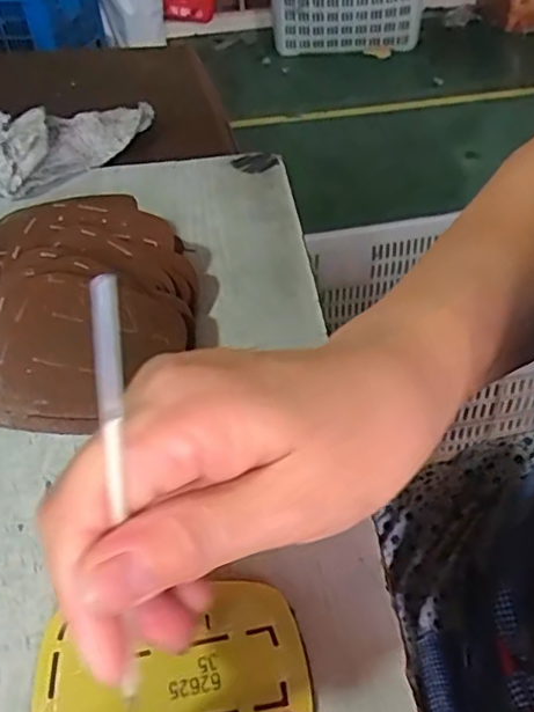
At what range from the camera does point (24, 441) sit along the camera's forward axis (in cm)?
28.6

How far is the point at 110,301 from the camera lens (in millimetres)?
150

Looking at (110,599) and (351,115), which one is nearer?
(110,599)

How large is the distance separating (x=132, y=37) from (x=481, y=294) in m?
2.778

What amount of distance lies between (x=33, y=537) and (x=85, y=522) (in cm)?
10.3

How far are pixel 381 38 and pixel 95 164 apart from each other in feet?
8.189

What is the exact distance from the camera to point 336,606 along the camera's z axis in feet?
0.733

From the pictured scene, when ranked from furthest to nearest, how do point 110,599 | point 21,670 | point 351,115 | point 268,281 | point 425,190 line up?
point 351,115 > point 425,190 > point 268,281 > point 21,670 > point 110,599

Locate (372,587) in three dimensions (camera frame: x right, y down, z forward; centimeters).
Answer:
(3.6, 7.9, 22.7)

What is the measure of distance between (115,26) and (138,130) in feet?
7.725

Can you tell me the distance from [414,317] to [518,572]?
149 millimetres

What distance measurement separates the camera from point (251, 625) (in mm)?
217

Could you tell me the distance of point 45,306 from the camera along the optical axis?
312mm

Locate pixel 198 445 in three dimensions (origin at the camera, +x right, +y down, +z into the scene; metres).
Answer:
(-0.017, 0.022, 0.168)

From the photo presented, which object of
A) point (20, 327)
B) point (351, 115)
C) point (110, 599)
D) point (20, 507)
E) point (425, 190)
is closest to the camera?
point (110, 599)

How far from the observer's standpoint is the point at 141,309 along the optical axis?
317 mm

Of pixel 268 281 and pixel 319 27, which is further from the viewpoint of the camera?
pixel 319 27

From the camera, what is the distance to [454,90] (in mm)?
2511

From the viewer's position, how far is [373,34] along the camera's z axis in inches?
103.80

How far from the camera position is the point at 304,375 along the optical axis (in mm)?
183

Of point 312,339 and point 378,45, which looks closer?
point 312,339

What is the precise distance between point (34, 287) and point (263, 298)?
0.113m

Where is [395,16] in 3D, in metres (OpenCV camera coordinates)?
(0.480, -1.267, 2.575)
